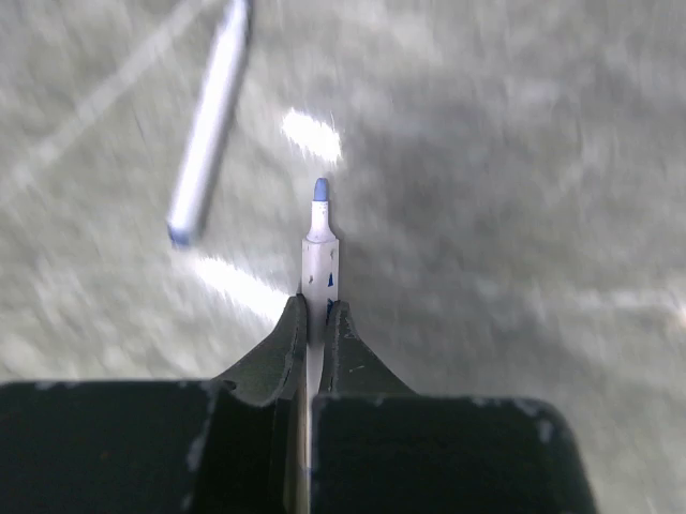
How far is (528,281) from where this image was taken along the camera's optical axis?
0.476 ft

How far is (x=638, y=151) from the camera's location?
13.3cm

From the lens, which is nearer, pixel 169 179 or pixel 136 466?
pixel 136 466

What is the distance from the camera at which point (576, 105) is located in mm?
131

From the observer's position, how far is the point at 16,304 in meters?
0.163

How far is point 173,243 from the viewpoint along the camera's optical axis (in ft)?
0.493

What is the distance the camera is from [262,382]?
0.250 feet

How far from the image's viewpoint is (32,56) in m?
0.140

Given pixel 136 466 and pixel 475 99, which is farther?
pixel 475 99

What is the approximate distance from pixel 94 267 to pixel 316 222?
0.285ft

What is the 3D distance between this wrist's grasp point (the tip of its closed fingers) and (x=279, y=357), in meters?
0.058

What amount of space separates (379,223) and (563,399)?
0.095 meters

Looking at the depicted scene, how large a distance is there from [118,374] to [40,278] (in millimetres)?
47

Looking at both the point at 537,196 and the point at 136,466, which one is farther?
the point at 537,196

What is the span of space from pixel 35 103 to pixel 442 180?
14.2 cm

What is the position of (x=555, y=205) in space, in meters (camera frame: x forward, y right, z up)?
(0.139, 0.071, 0.018)

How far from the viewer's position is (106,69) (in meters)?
0.139

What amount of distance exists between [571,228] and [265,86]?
0.112 metres

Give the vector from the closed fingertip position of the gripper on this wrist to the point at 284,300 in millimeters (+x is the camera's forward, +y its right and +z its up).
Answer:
(4, -15, 3)

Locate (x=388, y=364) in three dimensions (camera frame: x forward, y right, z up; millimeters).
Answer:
(156, 18, -39)

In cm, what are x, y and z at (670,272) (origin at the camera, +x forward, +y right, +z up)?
(14.1, 11.2, -0.4)

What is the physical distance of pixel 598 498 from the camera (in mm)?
163

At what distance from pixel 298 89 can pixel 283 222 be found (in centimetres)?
4.4

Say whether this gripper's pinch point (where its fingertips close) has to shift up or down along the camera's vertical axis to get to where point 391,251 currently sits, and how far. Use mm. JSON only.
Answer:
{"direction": "up", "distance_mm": 21}

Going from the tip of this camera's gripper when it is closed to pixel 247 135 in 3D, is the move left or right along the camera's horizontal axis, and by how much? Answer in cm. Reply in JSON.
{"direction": "left", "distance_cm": 2.6}
